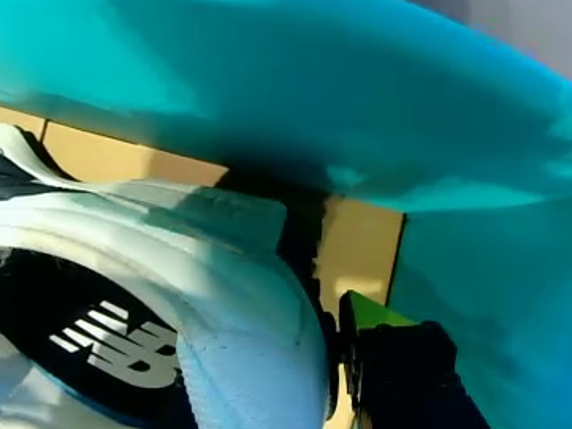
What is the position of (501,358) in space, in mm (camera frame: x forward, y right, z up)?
(79, 62, -47)

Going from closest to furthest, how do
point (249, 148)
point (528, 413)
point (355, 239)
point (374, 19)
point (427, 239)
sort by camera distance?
point (374, 19)
point (528, 413)
point (249, 148)
point (427, 239)
point (355, 239)

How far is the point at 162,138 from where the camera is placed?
0.426 ft

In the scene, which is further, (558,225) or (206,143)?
(206,143)

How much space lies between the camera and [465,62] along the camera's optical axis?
34mm

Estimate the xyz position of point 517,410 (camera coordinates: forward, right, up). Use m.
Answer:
(0.065, 0.061, -0.059)

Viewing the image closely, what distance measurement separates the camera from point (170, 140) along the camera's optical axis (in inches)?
5.04

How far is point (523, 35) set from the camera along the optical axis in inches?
7.40

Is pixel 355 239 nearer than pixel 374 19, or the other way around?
pixel 374 19

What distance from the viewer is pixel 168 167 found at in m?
0.163

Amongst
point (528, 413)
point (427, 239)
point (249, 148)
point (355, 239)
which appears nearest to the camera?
point (528, 413)

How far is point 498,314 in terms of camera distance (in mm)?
86

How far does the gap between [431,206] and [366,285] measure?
0.059m

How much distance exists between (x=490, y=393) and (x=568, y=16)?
13.56 inches

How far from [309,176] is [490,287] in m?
0.081

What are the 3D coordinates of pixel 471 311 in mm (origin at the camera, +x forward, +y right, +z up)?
(101, 63, -36)

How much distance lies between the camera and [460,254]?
11.6cm

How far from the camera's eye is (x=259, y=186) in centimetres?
16.7

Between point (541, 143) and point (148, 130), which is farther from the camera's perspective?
point (148, 130)

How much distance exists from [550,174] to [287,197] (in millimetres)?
125

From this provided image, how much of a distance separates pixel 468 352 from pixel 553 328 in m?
0.039

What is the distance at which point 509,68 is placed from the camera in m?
0.033

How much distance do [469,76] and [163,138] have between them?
12.0cm
